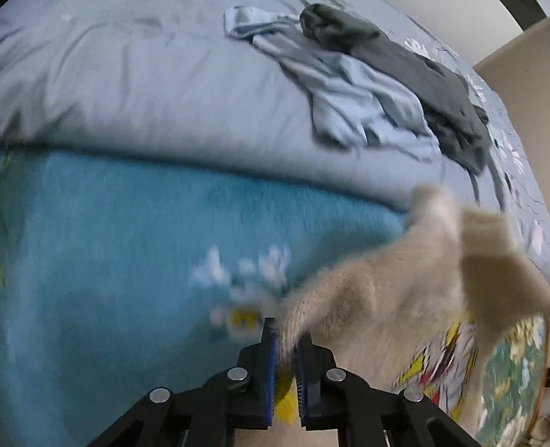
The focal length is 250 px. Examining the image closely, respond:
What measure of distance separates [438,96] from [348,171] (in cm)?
18.8

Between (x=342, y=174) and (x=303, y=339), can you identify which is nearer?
(x=303, y=339)

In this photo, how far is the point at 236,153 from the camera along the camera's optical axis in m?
0.215

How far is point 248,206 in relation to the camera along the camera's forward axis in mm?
224

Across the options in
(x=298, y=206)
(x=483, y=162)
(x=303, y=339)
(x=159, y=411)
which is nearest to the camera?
(x=159, y=411)

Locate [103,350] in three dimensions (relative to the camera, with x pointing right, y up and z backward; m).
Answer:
(-0.141, -0.097, -0.149)

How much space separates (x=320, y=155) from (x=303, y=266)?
10.8cm

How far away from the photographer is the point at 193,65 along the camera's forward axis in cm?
19.3

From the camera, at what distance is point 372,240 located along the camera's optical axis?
261 millimetres

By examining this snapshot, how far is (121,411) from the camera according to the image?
13.5 centimetres

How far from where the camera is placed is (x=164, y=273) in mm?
185

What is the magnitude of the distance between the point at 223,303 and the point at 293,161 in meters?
0.141

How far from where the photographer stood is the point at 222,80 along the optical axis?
0.664 feet

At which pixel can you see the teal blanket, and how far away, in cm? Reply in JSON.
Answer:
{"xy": [113, 257], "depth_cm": 17.4}

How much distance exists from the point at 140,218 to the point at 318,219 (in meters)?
0.164

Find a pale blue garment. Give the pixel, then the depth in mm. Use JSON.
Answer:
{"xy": [359, 89], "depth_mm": 232}

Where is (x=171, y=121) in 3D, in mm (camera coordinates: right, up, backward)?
(-85, 87, -186)

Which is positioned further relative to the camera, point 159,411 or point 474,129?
point 474,129

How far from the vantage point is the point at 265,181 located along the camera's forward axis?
237mm
